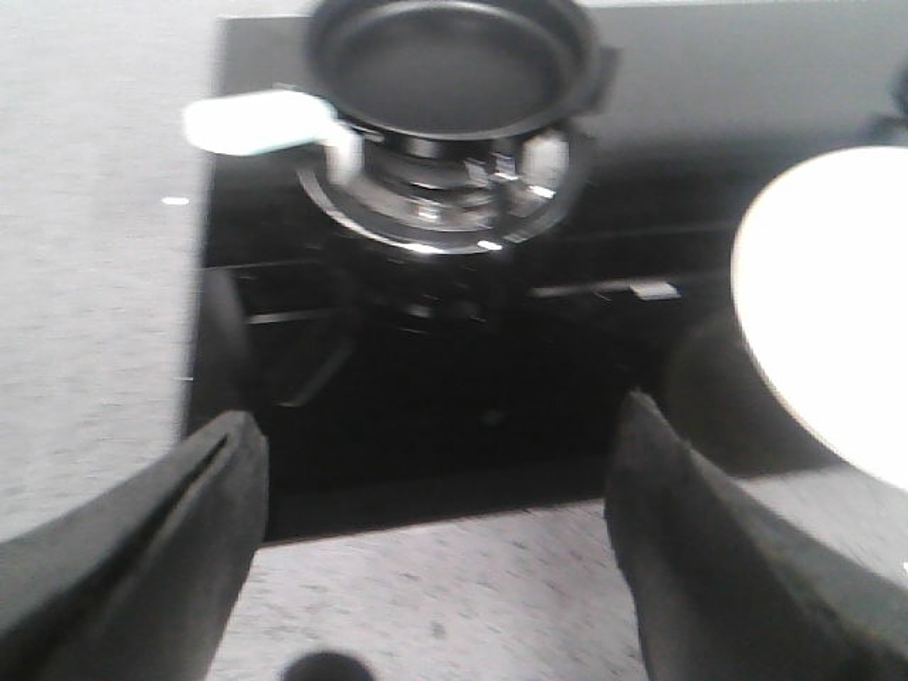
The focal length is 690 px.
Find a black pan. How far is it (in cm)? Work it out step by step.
Pixel: (423, 70)
Opposite edges: (314, 70), (602, 70)
Size in the image = 602 - 314 = 288 px
Real size ~ 15.1 cm
Depth = focal length * real size / size in the image = 690 * 15.1 / 288 = 36.2 cm
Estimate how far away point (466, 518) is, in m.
0.31
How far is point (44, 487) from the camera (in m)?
0.31
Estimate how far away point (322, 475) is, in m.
0.31
